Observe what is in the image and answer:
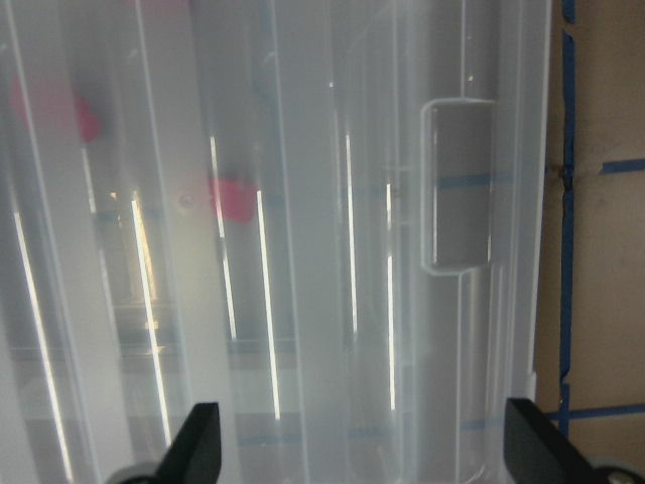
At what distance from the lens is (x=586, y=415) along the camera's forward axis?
451 millimetres

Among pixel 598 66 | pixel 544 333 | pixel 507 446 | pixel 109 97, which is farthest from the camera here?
pixel 544 333

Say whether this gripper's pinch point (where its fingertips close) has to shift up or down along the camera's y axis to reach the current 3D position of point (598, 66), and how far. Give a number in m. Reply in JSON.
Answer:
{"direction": "up", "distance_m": 0.201}

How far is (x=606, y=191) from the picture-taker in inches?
15.80

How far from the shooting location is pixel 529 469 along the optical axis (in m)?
0.13

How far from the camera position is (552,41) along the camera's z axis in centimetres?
37.5

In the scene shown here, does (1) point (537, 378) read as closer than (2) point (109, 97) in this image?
No

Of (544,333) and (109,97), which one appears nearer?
(109,97)

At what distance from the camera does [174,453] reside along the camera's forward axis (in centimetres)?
11.5

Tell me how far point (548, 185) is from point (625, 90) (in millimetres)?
96

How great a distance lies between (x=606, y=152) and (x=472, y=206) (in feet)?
0.40

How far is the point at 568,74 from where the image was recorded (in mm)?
380

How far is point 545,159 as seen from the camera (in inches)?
15.58

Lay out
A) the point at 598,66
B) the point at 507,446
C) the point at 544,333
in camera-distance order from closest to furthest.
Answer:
the point at 507,446 < the point at 598,66 < the point at 544,333

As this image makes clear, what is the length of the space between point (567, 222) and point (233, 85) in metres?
0.30

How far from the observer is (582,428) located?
1.490 ft

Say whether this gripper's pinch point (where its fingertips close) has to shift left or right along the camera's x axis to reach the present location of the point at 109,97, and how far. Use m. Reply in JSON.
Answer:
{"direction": "left", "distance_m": 0.168}

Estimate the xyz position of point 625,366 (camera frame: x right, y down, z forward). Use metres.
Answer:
(0.281, 0.121, 0.439)

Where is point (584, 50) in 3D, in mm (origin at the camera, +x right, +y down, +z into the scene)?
(207, -152, 376)

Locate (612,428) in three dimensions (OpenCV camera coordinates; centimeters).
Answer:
(27.8, 18.6, 45.4)

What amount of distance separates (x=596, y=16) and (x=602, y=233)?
0.18 meters

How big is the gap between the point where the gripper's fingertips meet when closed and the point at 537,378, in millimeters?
347

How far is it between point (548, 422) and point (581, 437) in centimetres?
40.5

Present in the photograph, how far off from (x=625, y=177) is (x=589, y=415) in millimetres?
230

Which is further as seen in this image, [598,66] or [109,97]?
[598,66]

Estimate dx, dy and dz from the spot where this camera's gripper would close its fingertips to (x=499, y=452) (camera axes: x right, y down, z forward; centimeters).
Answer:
(15.3, 14.4, 28.6)

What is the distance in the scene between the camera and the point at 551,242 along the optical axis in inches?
16.22
